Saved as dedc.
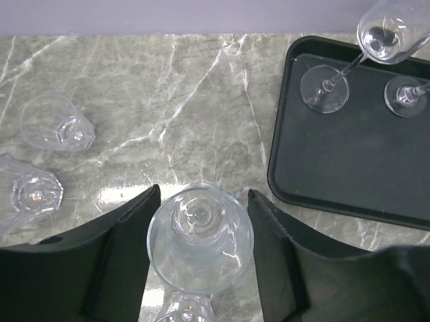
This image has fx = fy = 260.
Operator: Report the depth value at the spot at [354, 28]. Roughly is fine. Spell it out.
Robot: Thirty-nine centimetres
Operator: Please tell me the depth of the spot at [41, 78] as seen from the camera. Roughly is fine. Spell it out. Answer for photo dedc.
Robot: Thirty-seven centimetres
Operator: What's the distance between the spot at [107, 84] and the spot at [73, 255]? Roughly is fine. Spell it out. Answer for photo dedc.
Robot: Thirty-six centimetres
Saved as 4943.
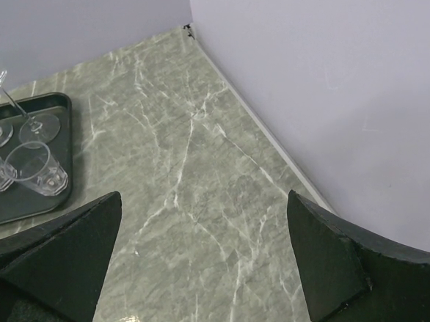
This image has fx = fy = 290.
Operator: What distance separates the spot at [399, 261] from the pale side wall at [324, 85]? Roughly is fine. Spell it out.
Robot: Thirty-one centimetres
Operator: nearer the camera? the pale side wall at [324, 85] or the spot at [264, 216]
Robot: The pale side wall at [324, 85]
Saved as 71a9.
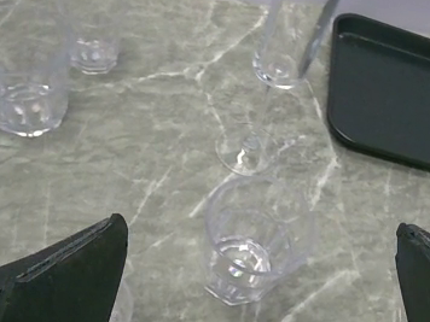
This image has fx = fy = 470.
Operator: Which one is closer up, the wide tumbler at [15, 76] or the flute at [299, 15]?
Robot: The flute
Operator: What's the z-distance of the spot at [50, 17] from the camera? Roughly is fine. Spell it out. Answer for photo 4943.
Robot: Fifty-one centimetres
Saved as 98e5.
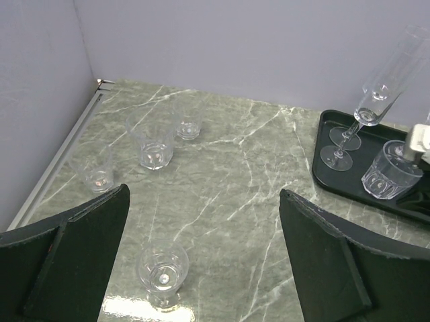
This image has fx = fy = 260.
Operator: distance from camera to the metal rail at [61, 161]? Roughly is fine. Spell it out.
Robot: Fifty centimetres
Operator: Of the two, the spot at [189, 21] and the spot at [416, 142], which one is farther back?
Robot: The spot at [189, 21]
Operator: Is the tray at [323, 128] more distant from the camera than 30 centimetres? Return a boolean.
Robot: True
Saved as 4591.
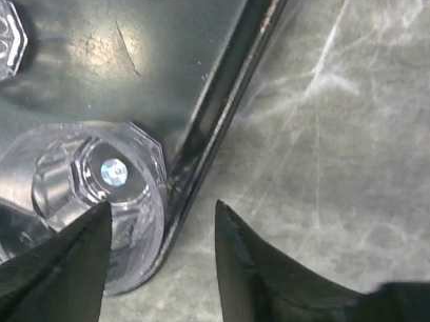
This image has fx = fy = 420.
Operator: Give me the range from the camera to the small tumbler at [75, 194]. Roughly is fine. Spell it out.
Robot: Twenty centimetres
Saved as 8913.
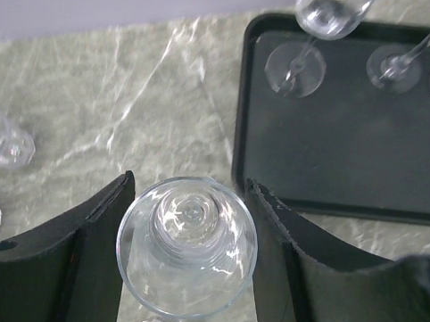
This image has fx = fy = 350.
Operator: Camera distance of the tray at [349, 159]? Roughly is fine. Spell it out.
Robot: Forty-two centimetres
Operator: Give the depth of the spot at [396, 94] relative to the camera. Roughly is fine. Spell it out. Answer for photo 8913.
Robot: Forty-three centimetres
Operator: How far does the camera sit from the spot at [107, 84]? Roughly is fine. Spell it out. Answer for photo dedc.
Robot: Thirty-seven centimetres
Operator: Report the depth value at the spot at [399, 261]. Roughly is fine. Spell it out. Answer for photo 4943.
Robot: Six centimetres
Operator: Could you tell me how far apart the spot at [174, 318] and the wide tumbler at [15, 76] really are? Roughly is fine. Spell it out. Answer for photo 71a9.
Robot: Twenty-five centimetres
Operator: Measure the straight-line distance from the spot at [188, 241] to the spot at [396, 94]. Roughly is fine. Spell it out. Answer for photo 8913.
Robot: Forty centimetres
